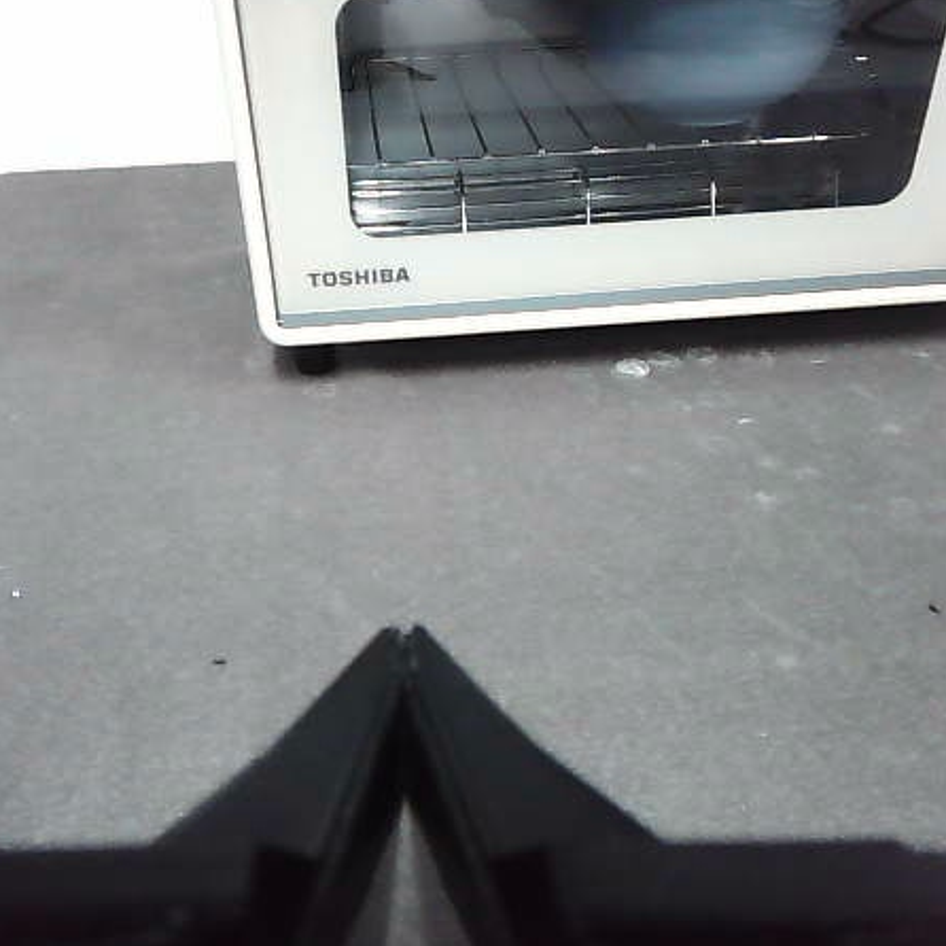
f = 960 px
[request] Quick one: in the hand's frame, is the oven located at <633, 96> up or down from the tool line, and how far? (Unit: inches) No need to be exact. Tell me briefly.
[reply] Shift 3 in up.
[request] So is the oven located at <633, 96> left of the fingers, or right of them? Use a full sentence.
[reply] The side of the gripper that the oven located at <633, 96> is on is the right.
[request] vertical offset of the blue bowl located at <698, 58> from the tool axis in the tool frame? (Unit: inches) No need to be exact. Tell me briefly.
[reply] It's 3 in up.
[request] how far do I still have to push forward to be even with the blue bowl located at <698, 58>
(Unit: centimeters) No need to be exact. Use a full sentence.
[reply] The forward distance from the fingertips along the approach axis to the blue bowl located at <698, 58> is 28 cm.
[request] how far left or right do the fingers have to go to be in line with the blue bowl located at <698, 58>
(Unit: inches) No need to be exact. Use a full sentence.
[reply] Centering the tool tip on the blue bowl located at <698, 58> calls for a sideways translation of 4 in to the right.
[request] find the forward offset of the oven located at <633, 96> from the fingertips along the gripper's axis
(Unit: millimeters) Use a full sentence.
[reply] The remaining forward travel before the fingers are even with the oven located at <633, 96> is 281 mm.
